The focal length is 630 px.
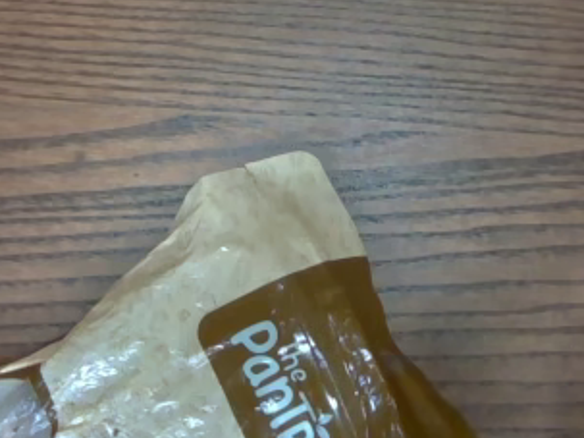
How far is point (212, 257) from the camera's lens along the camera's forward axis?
0.190m

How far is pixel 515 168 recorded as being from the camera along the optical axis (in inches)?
9.16

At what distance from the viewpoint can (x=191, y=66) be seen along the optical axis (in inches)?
9.12

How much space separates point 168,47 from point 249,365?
12.2 cm

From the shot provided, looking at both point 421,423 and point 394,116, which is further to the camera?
point 394,116

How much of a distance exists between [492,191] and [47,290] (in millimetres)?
167

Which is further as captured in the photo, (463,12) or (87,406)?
(463,12)

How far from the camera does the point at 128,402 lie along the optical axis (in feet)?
0.601

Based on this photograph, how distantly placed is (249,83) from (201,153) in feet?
0.104

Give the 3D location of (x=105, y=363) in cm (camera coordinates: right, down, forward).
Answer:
(-5.4, 4.2, 18.5)

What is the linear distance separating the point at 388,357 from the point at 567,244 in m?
0.093

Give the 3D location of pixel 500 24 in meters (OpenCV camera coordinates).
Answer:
(0.080, -0.075, 0.235)

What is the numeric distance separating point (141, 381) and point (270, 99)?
0.358 ft

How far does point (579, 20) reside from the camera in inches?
9.30

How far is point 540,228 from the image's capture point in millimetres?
232

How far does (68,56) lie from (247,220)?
0.330 ft

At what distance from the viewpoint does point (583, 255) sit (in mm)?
232

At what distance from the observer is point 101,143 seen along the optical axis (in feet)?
0.754

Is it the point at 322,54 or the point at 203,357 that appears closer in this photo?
the point at 203,357

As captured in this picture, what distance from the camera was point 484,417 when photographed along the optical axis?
0.229 metres

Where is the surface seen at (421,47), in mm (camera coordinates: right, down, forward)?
(49, -65, 234)
